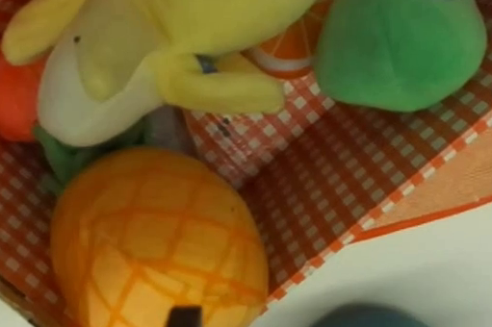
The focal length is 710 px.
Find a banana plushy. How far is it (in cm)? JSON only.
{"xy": [147, 24], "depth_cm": 24.1}
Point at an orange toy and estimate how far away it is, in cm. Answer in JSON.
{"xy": [156, 238], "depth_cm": 25.2}
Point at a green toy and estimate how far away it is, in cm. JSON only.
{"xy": [404, 37], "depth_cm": 26.4}
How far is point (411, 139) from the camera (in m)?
0.299
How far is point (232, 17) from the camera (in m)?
0.257
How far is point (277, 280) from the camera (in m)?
0.302
